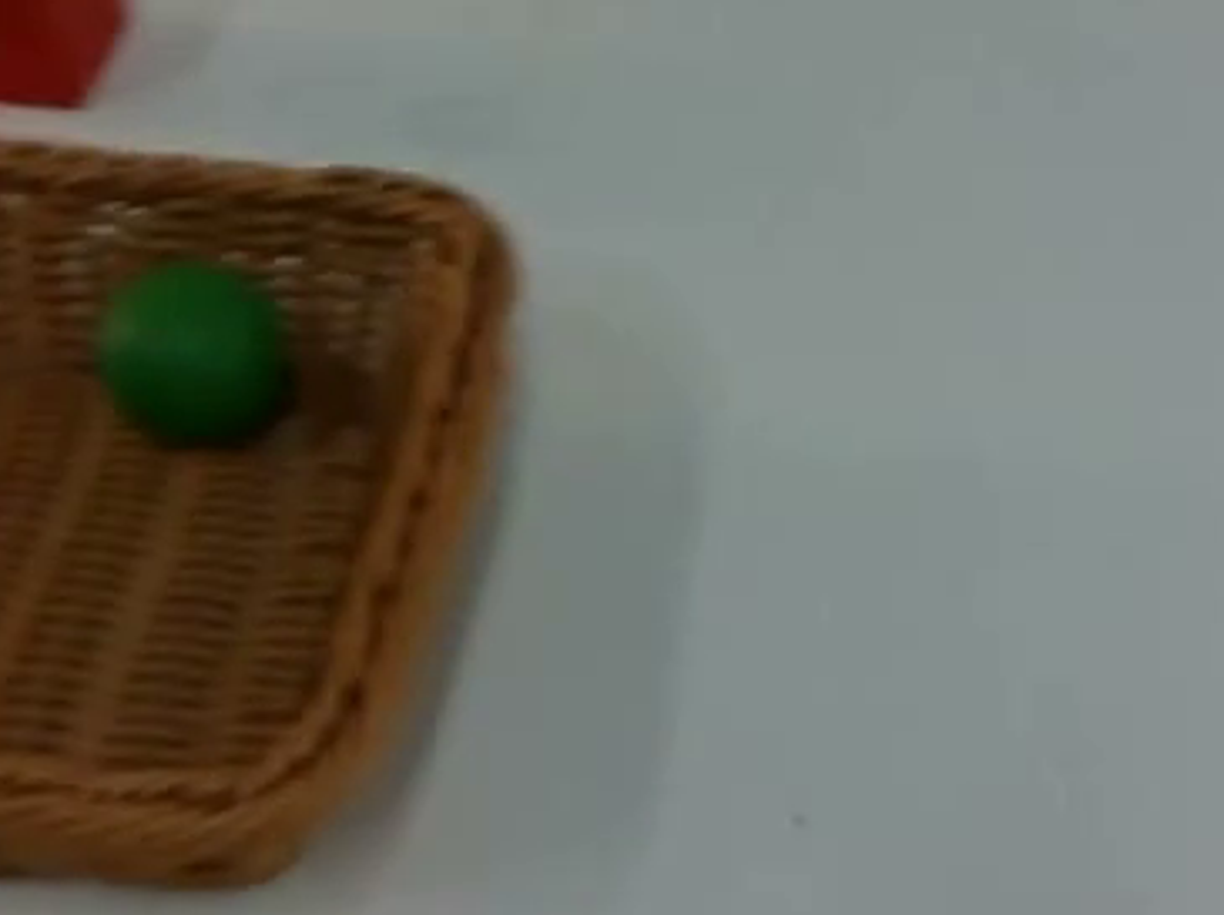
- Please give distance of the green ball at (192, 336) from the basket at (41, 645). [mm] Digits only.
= 80
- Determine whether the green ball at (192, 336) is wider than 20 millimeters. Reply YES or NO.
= YES
